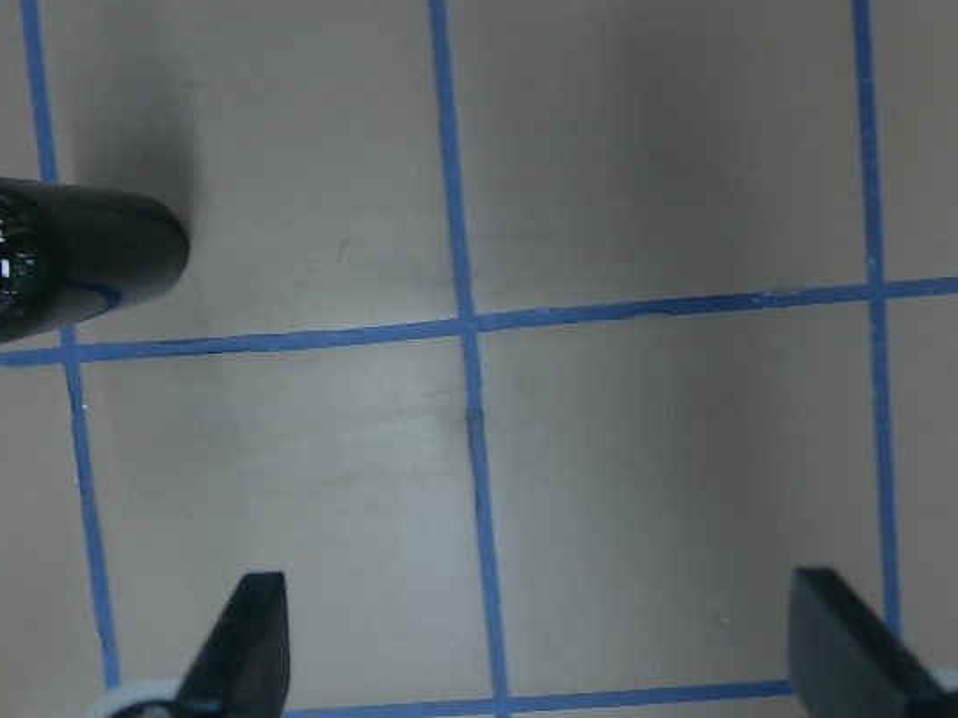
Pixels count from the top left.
Q1. How far apart are the jaw tips and the bottle at (4, 260)?
A1. 244 millimeters

